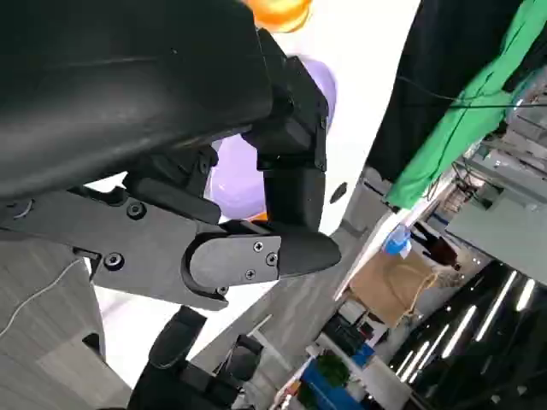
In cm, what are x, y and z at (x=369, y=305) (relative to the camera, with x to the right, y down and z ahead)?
(35.0, 38.1, 128.6)

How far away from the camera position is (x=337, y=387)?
4.914 metres

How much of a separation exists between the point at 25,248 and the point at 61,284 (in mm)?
217

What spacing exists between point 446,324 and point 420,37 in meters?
5.492

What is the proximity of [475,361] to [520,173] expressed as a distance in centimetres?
407.4

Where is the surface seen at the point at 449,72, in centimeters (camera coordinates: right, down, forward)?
(35.6, -27.9, 69.0)

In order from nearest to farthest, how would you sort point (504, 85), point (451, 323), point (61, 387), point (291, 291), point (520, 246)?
point (504, 85) < point (520, 246) < point (61, 387) < point (291, 291) < point (451, 323)

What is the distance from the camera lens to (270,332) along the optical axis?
12.525ft

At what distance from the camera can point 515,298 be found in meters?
4.431

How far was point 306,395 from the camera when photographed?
4.942 meters

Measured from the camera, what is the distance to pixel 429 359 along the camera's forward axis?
16.275 ft

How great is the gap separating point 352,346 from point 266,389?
1.979m

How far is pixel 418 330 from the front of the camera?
534.8 cm

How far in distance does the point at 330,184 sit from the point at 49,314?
116.9 centimetres

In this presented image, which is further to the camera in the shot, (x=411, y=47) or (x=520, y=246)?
(x=520, y=246)

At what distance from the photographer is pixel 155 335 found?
478 mm

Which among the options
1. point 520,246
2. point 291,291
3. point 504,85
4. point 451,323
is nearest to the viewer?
point 504,85

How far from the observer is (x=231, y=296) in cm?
61.7

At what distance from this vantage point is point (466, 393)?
408.7 cm

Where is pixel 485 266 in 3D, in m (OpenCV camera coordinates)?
(3.243, 0.950, 5.208)

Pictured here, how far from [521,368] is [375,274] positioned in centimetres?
359.3

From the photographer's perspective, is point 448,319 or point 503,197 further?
point 448,319

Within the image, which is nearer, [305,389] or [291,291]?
[291,291]
